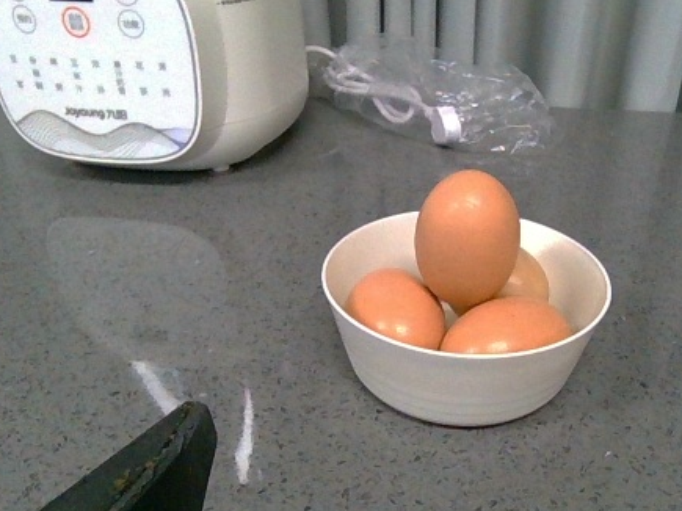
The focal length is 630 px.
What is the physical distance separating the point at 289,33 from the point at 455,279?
32.7 cm

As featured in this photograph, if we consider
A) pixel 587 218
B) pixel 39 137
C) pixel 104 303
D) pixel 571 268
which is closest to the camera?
pixel 571 268

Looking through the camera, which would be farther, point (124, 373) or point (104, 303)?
point (104, 303)

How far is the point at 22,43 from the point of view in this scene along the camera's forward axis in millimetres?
436

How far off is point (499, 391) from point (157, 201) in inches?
12.27

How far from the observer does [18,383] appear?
28.4 cm

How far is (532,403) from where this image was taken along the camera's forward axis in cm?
23.4

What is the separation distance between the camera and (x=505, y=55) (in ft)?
2.129

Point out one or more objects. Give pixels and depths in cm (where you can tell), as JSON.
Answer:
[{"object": "clear bag", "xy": [446, 94]}, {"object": "egg", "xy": [464, 235], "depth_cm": 23.6}, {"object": "bowl", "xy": [469, 378], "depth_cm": 21.7}]

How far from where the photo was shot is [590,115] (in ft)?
2.076

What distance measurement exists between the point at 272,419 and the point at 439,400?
7.0cm

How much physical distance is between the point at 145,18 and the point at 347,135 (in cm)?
21.8

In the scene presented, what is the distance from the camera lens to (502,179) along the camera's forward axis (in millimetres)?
480

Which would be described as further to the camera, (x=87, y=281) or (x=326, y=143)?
(x=326, y=143)

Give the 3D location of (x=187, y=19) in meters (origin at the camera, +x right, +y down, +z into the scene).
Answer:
(-0.094, -0.146, 0.403)

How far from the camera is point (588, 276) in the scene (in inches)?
10.29

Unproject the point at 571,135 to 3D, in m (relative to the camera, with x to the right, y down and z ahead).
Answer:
(0.218, -0.114, 0.576)

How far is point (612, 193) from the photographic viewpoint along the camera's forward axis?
1.487ft
